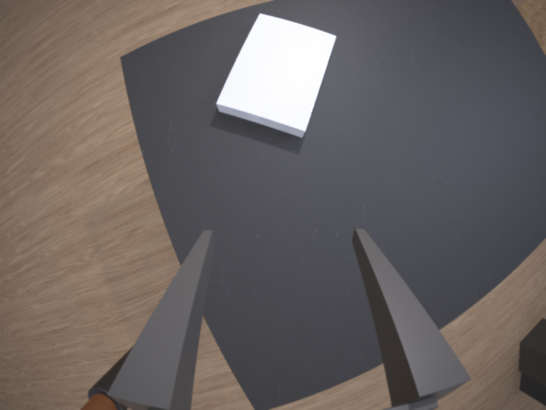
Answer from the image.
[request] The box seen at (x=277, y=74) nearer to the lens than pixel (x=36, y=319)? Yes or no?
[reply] yes
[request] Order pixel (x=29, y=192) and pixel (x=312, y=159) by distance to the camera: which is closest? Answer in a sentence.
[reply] Pixel (x=312, y=159) is closest.
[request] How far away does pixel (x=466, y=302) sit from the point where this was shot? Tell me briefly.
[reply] Approximately 0.428 m.
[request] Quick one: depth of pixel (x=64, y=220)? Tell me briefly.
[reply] Somewhere near 1.047 m.
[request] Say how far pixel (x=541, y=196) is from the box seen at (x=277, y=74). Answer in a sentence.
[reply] The distance is about 0.733 m.
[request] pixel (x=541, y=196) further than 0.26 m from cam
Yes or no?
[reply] yes
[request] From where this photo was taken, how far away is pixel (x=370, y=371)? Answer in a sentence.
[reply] The depth is 1.076 m.
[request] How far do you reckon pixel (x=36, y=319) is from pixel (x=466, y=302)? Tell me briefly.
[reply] Just about 1.920 m.
